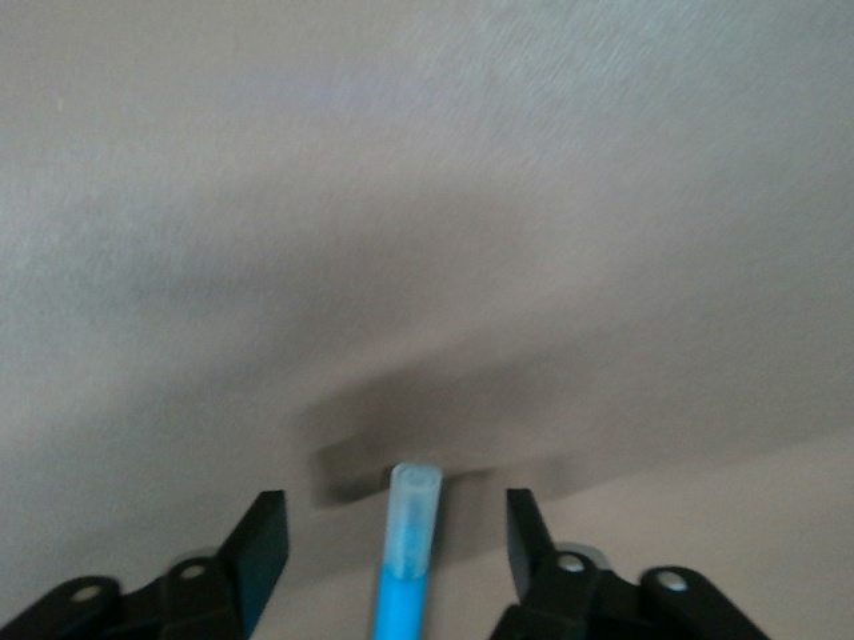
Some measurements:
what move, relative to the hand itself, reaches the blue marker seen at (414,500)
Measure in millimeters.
Right by 6mm; up by 2mm; forward by 2mm.
